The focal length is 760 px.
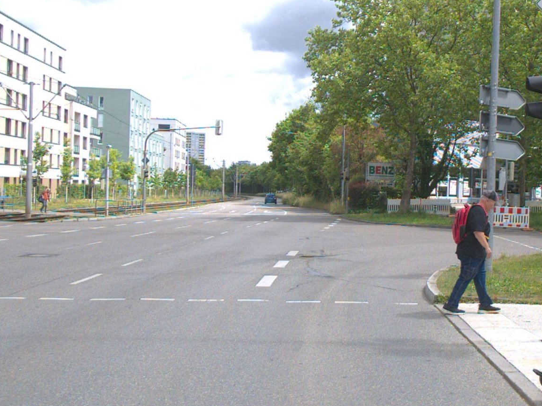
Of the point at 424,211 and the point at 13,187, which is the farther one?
the point at 13,187

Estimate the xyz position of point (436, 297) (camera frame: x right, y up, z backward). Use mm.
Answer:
(2401, -1305, -10879)

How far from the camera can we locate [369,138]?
50.9 meters

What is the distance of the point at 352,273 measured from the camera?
14.6 m

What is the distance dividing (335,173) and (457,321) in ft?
164

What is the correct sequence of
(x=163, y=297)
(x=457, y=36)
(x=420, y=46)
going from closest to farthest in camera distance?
(x=163, y=297), (x=420, y=46), (x=457, y=36)

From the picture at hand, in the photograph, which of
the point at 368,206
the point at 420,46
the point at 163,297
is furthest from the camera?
the point at 368,206

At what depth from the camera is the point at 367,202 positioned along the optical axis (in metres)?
54.2

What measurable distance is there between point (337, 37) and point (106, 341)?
3770 centimetres

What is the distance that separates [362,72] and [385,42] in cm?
204

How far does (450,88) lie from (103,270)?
2754 centimetres

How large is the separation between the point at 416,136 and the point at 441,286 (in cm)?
4394

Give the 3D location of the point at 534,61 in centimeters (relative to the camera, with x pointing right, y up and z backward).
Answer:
(1423, 730, -4002)

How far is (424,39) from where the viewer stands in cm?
4153

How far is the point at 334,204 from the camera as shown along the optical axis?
6244 centimetres

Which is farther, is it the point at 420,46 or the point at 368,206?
the point at 368,206

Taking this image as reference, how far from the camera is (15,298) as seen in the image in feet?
36.9

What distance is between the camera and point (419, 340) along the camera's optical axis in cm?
810

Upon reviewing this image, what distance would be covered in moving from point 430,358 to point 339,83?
34273 mm

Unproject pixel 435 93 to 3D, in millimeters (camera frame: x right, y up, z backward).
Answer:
(8583, 5458, -39178)

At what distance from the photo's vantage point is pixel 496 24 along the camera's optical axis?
1361cm

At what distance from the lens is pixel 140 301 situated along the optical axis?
11015 mm
